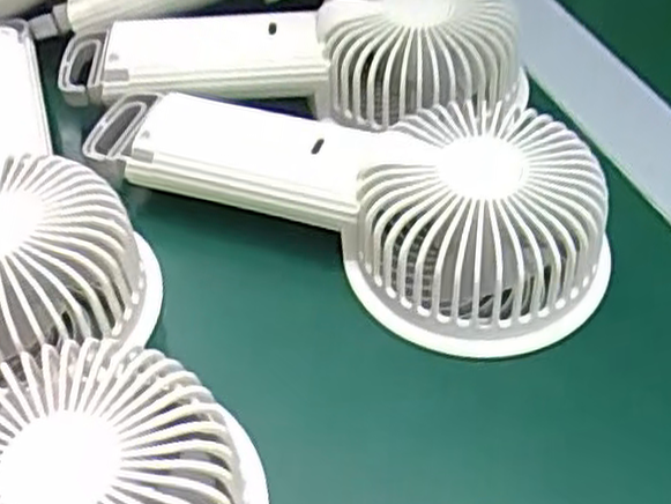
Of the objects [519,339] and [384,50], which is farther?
[384,50]

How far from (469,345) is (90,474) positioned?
124 mm

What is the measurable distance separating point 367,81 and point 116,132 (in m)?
0.109

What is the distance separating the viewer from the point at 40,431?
0.219 meters

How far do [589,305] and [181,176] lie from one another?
0.143 metres

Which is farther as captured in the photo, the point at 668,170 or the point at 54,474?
the point at 668,170

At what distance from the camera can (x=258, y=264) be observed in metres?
0.319

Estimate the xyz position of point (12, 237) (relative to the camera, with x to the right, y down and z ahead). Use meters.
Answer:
(-0.094, -0.004, 0.263)

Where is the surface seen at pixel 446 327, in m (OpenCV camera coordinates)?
(0.035, 0.024, 0.280)

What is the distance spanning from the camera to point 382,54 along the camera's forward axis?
1.184ft

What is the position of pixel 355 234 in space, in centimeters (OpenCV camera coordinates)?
(0.7, -0.6, 29.8)

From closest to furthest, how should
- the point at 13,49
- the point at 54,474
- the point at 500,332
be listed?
the point at 54,474, the point at 500,332, the point at 13,49

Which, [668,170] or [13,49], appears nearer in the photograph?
[13,49]

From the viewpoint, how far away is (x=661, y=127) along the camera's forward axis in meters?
0.906

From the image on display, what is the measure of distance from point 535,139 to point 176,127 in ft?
0.459

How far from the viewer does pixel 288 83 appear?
34.2 cm

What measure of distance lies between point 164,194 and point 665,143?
74.1 cm

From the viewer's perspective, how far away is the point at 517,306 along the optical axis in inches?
11.04

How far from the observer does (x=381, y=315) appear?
0.941 feet

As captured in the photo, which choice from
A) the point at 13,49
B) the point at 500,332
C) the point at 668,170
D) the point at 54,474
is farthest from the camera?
the point at 668,170

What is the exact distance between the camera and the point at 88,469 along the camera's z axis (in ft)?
0.694

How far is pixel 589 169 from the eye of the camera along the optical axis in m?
0.283

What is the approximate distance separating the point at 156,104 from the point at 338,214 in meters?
0.087
